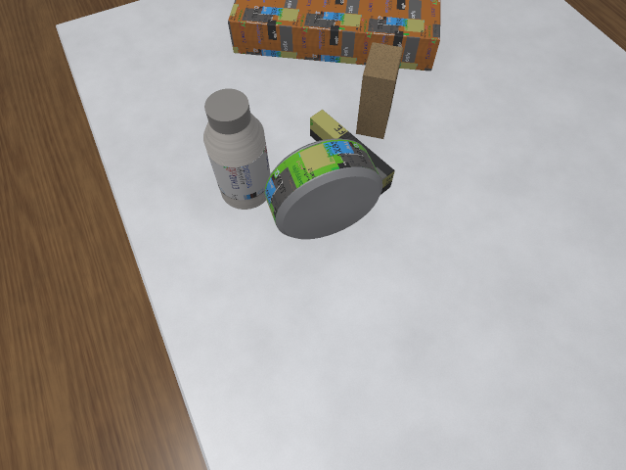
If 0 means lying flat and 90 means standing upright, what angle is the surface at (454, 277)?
Around 0°.
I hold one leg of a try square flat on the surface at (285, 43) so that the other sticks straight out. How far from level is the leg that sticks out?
Around 0°.
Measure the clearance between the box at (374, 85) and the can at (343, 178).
Around 2.4 inches.
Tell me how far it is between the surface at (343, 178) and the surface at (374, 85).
Around 4.3 inches.
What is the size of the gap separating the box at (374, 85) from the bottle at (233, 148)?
Around 3.6 inches.
